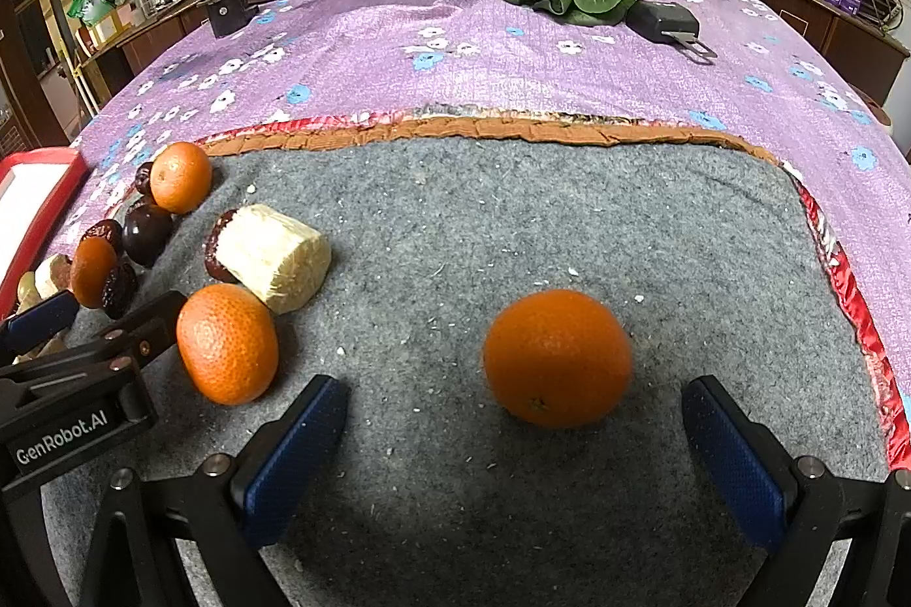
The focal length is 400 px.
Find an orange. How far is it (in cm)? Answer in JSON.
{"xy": [558, 363], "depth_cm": 8.4}
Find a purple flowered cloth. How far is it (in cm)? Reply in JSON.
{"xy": [395, 33], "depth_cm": 26.9}
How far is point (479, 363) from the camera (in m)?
0.115
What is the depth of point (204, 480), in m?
0.054
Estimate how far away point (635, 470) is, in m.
0.096
